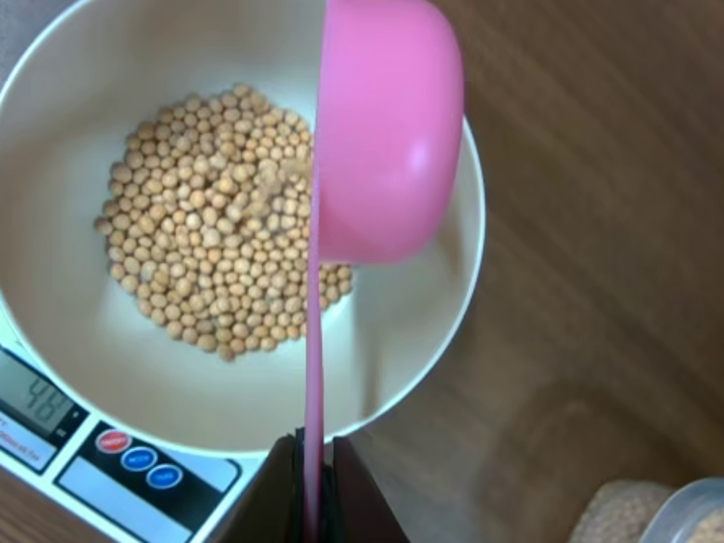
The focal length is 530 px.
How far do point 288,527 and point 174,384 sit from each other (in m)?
0.15

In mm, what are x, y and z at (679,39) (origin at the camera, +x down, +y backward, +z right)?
(-154, -366, 209)

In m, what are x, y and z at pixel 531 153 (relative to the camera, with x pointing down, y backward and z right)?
(-0.071, -0.327, 0.101)

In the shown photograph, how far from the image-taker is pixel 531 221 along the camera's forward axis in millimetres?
324

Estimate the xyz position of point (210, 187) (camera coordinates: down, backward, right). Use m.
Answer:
(-0.036, -0.220, -0.065)

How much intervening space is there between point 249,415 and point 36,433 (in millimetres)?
110

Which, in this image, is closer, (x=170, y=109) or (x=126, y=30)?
(x=126, y=30)

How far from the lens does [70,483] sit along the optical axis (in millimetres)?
227

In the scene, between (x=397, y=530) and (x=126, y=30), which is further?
(x=126, y=30)

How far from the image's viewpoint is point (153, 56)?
196mm

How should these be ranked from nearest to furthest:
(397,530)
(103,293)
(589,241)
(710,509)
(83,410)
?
(397,530)
(103,293)
(83,410)
(710,509)
(589,241)

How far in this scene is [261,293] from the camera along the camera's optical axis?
0.23 metres

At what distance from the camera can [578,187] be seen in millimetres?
335

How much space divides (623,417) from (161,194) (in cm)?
29.8

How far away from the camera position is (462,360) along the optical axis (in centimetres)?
30.6

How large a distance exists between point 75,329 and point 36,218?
41 mm

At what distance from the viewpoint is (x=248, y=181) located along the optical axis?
22.0 centimetres

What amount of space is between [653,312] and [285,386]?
0.25m

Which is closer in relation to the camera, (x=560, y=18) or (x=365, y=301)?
(x=365, y=301)

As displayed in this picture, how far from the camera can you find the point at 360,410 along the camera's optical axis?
0.611 feet

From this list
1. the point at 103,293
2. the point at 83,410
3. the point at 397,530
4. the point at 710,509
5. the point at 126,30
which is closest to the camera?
the point at 397,530

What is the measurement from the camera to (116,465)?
0.760 feet

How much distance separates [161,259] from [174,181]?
0.108 ft
